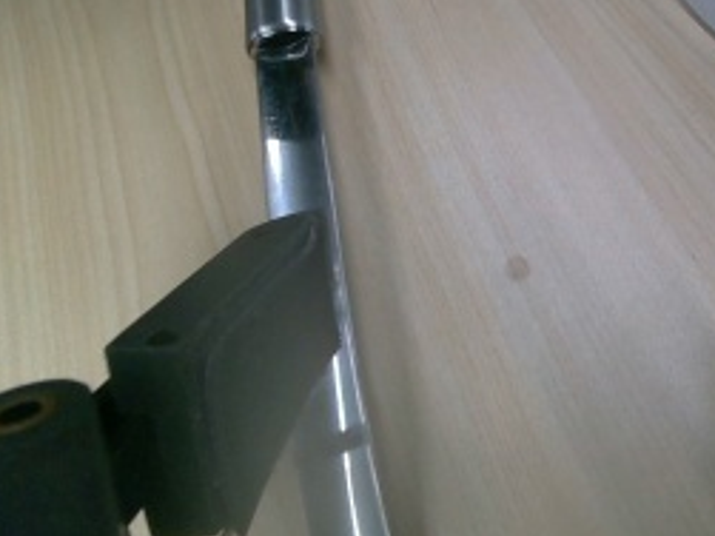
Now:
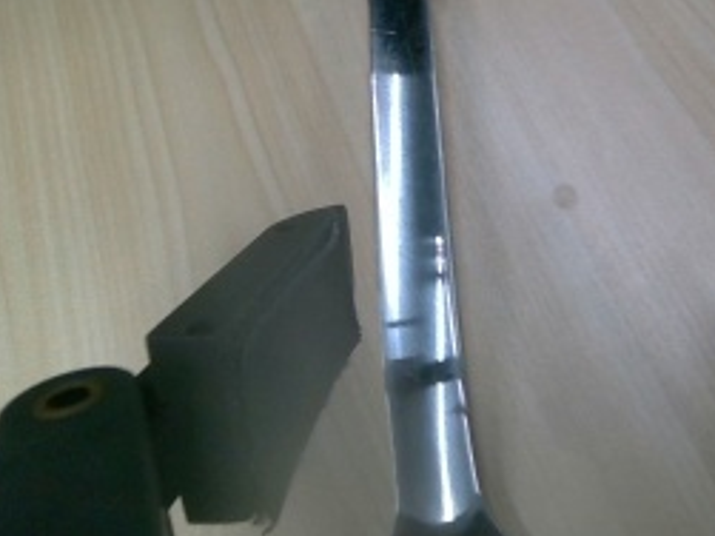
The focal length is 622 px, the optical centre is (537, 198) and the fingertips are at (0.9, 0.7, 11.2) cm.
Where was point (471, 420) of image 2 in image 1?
[383, 483]
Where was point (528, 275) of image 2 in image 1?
[477, 348]
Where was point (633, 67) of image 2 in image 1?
[589, 136]
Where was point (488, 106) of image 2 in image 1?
[445, 176]
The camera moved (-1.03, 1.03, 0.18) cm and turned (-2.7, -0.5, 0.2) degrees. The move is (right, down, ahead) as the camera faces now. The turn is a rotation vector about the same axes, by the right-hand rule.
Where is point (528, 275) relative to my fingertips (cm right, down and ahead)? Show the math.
In image 1: (477, 348)
Lens distortion: small
Without the rotation = (477, 348) rotated by (2.7, 0.5, -0.2) degrees = (484, 317)
Shift in x = 484 - 528 = -44 px
Pixels from centre = 484 - 537 = -53 px
Depth = (focal length * move right - pixels from centre * move ahead) / shift = (622 * (-1.03) - (-53) * 0.18) / (-44) = (-640.66 - (-9.54)) / (-44) = -631.12 / (-44) = 14.3 cm
Right of the camera = (x - centre x) * depth / focal length = (528 - 537) * 14.3 / 622 = -0.2 cm
Down from the camera = (y - centre y) * depth / focal length = (275 - 198) * 14.3 / 622 = 1.8 cm
Offset = (right, down, depth) - fingertips = (-0.2, 1.8, 14.3) - (0.9, 0.7, 11.2) = (-1.1, 1.1, 3.1) cm
Is that point where the fingertips would close? no
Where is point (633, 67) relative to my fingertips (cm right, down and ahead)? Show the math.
In image 1: (589, 136)
Lens distortion: small
Without the rotation = (589, 136) rotated by (2.7, 0.5, -0.2) degrees = (595, 106)
Shift in y = 106 - 67 = 39 px
Pixels from centre = 106 - 198 = -92 px
Depth = (focal length * move down - pixels from centre * move ahead) / shift = (622 * 1.03 - (-92) * 0.18) / 39 = (640.66 - (-16.56)) / 39 = 657.22 / 39 = 16.9 cm
Right of the camera = (x - centre x) * depth / focal length = (633 - 537) * 16.9 / 622 = 2.6 cm
Down from the camera = (y - centre y) * depth / focal length = (67 - 198) * 16.9 / 622 = -3.6 cm
Offset = (right, down, depth) - fingertips = (2.6, -3.6, 16.9) - (0.9, 0.7, 11.2) = (1.7, -4.3, 5.7) cm
Is that point where the fingertips would close? no
